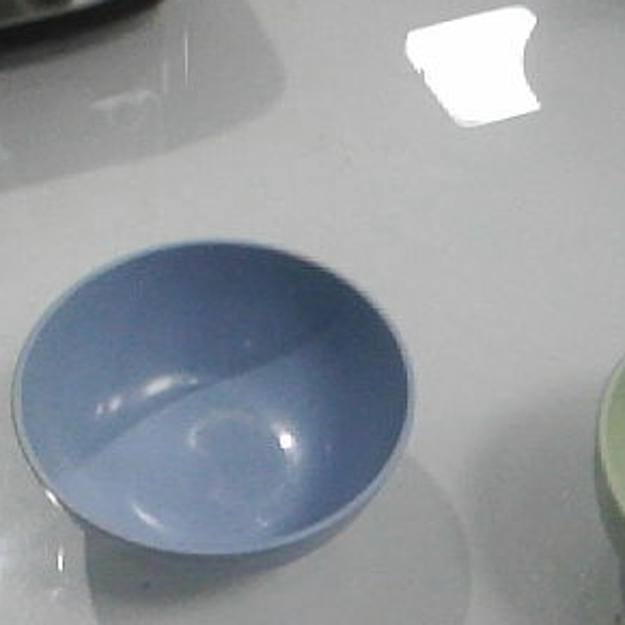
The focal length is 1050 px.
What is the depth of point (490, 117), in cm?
50.6
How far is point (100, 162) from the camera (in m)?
0.50
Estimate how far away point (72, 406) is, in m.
0.38
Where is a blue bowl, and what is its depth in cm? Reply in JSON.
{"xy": [214, 401], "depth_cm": 41.0}
